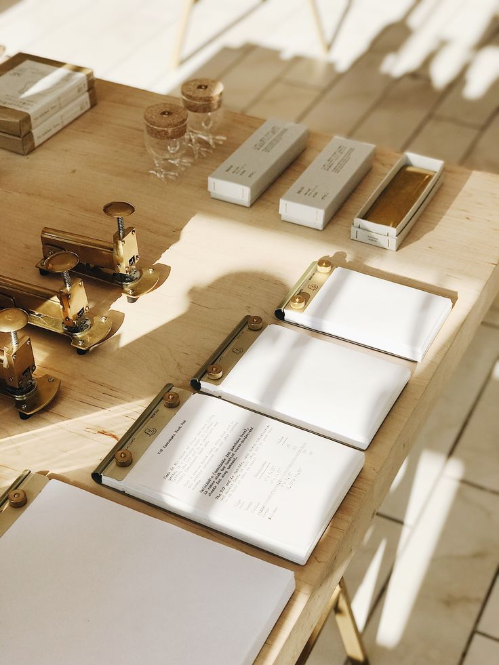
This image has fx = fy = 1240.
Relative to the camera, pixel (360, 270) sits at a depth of one hundred thirty centimetres.
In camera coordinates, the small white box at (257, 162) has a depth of one hundred forty-one centimetres.
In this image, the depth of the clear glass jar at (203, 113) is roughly one hundred forty-six centimetres.
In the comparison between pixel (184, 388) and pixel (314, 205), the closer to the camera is pixel (184, 388).
